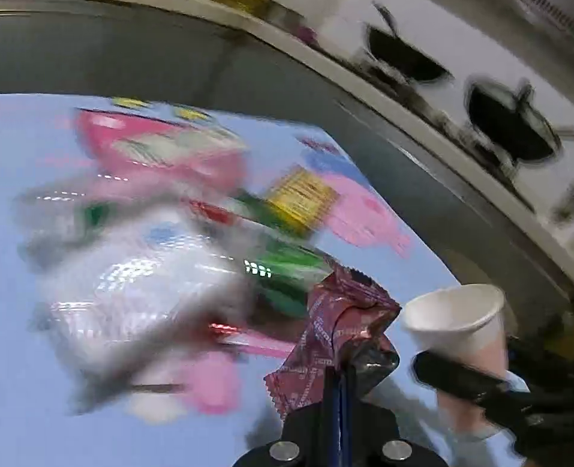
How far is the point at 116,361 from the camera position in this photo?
0.506ft

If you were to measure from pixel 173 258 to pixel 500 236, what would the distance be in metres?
0.787

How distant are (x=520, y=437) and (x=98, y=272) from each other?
0.226 m

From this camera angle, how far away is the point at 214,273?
197mm

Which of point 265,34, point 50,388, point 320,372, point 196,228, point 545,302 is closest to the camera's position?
point 320,372

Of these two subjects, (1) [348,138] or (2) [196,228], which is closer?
(2) [196,228]

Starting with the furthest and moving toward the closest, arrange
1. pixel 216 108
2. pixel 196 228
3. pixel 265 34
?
pixel 216 108, pixel 265 34, pixel 196 228

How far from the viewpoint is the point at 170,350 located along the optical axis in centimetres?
18.8

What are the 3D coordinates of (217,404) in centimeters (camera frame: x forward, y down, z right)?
(19.8, 9.9, -4.4)

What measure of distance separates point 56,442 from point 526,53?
4.881ft

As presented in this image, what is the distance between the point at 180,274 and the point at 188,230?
28mm

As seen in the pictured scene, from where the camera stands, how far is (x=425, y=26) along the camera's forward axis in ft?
3.800

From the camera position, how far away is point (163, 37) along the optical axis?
29.64 inches

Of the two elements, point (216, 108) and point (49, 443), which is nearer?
point (49, 443)

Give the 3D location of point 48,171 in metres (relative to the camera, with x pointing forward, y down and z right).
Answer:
(0.266, -0.059, -0.206)

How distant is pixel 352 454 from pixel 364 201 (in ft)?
1.577

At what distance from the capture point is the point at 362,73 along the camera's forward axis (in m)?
0.956

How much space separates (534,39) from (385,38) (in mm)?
609

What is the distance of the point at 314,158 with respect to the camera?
1.832ft

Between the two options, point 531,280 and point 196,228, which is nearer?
point 196,228

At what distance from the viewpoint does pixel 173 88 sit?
2.978 ft

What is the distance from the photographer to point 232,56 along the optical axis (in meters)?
0.979

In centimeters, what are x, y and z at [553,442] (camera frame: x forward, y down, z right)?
(11.8, 9.7, 12.5)
